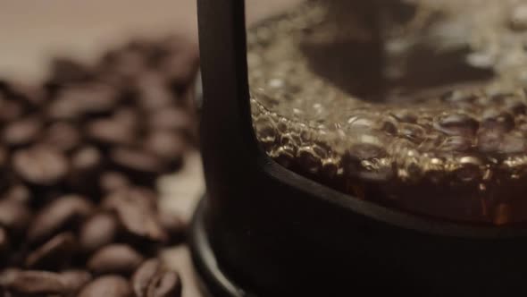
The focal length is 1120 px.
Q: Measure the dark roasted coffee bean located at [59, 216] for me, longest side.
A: 0.011 meters
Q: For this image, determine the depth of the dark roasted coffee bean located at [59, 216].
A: 0.187 meters
